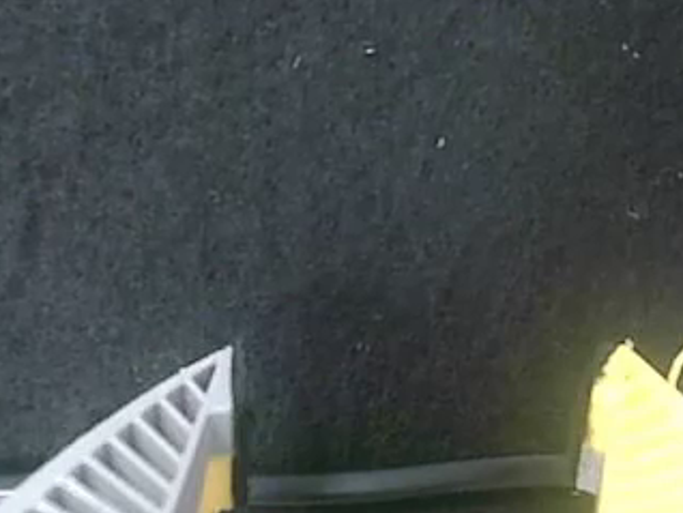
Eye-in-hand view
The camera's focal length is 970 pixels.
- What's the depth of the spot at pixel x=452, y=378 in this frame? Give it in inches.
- 5.8 inches
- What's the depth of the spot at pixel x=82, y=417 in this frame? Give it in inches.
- 5.6 inches
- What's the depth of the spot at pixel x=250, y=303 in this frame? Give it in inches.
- 5.7 inches
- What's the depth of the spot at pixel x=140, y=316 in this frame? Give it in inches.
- 5.7 inches
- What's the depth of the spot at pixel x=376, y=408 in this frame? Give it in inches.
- 5.8 inches
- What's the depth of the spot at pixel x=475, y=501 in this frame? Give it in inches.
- 5.8 inches
